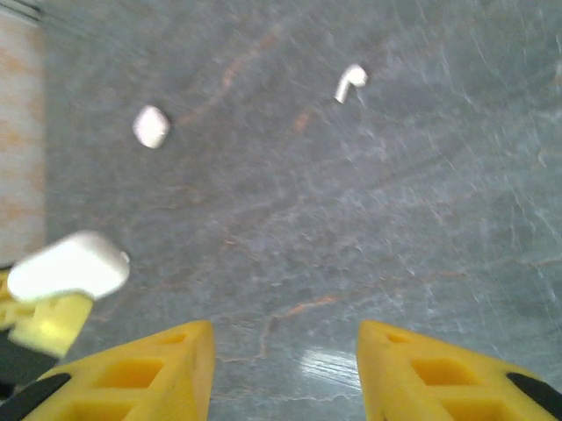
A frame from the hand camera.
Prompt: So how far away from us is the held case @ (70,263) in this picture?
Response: From the viewpoint of this photo, the held case @ (70,263) is 0.191 m away.

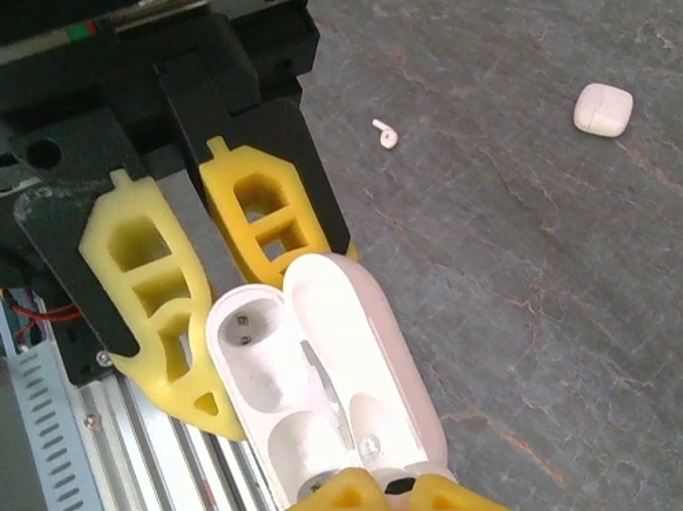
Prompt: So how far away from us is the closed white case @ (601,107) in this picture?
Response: From the viewpoint of this photo, the closed white case @ (601,107) is 0.446 m away.

